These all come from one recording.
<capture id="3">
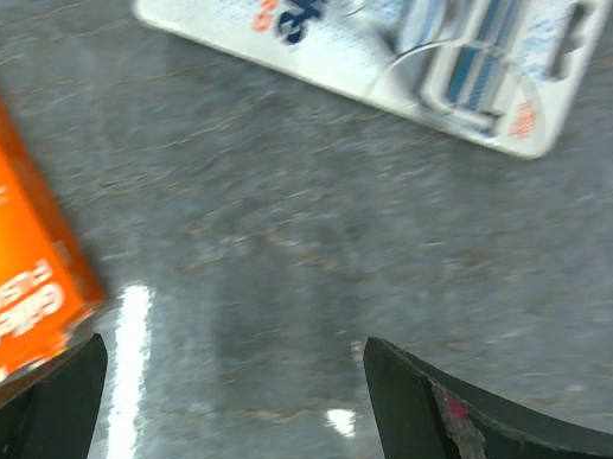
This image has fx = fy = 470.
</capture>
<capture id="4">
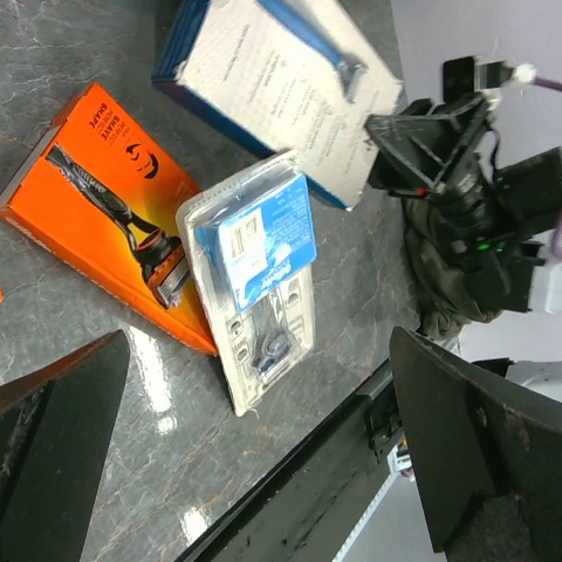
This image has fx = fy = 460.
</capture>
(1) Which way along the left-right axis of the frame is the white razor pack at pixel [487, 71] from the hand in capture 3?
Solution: right
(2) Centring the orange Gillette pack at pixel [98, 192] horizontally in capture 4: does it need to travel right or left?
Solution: right
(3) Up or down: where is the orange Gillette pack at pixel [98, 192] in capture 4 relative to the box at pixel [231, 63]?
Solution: down
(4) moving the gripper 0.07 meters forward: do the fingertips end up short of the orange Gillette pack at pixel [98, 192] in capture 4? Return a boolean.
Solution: true
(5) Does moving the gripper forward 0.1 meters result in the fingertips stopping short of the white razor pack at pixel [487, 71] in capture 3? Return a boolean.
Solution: true
